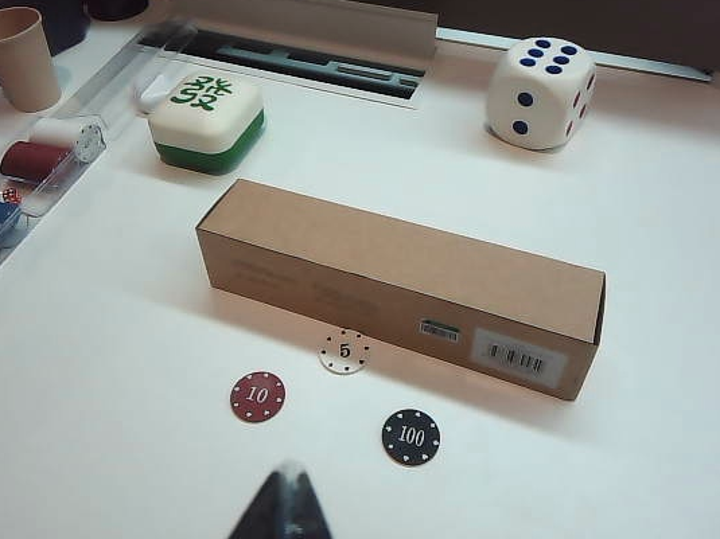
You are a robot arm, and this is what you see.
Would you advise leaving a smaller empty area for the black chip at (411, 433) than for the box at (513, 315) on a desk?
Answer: yes
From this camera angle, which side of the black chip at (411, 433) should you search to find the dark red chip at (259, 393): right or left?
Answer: left
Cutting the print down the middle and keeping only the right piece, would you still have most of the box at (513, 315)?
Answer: yes
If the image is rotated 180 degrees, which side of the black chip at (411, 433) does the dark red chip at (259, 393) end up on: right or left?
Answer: right
